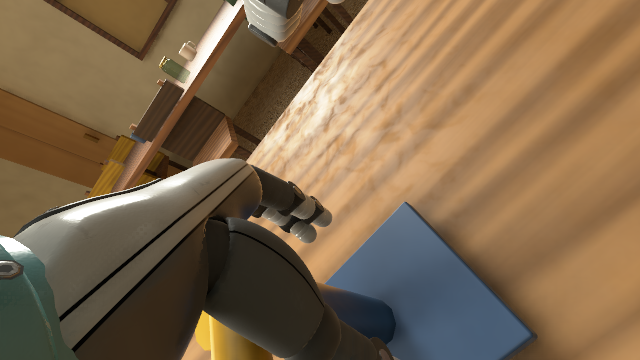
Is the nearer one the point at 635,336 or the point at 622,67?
the point at 635,336

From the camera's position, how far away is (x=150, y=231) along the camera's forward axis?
0.211 ft

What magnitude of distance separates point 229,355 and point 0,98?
12.907 feet

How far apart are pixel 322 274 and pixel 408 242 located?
12.2 centimetres

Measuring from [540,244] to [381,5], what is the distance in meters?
0.443

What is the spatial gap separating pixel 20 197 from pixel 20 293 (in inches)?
180.47

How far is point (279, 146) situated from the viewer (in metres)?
0.531

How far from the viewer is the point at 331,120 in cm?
44.4

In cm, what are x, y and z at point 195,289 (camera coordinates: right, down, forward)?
(-2.9, 2.6, 6.8)

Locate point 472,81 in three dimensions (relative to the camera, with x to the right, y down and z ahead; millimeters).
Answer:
(154, -99, 290)

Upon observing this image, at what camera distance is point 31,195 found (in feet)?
10.643

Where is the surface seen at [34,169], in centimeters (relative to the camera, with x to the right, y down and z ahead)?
(-308.9, -11.4, 311.5)

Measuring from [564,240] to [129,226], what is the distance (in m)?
0.239

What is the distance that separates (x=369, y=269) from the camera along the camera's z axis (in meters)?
0.259

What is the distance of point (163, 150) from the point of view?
348.1 centimetres

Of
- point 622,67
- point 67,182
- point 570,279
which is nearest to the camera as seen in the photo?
point 570,279

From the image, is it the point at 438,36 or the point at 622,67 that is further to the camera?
the point at 438,36

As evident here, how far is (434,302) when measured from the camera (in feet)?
0.685

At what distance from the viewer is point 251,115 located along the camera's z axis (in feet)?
10.363

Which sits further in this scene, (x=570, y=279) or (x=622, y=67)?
(x=622, y=67)

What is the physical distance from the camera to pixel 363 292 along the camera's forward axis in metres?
0.254

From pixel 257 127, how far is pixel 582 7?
9.208 ft

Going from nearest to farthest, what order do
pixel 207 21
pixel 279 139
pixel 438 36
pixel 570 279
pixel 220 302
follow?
pixel 220 302 → pixel 570 279 → pixel 438 36 → pixel 279 139 → pixel 207 21
